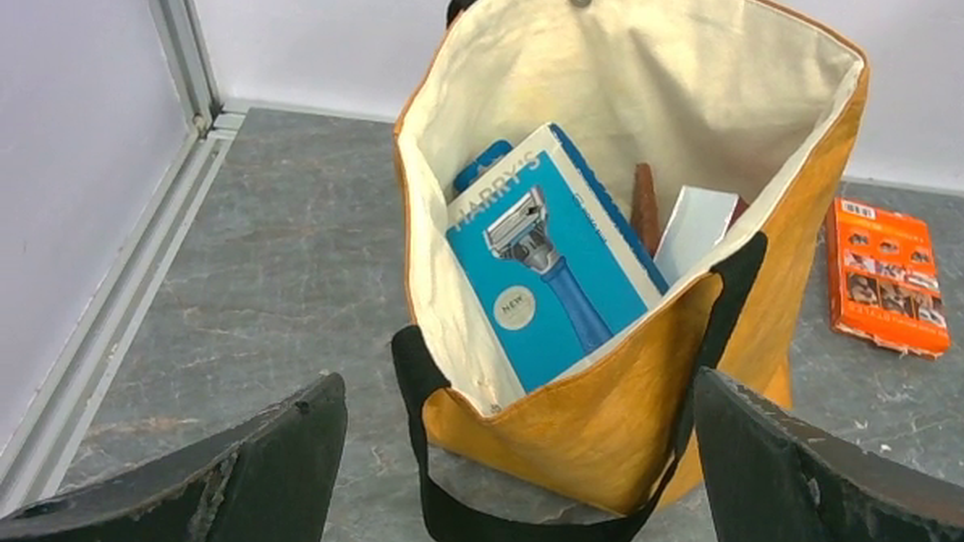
Is 100 millimetres more than the distance from the fingertips to the blue-and-white box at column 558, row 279? No
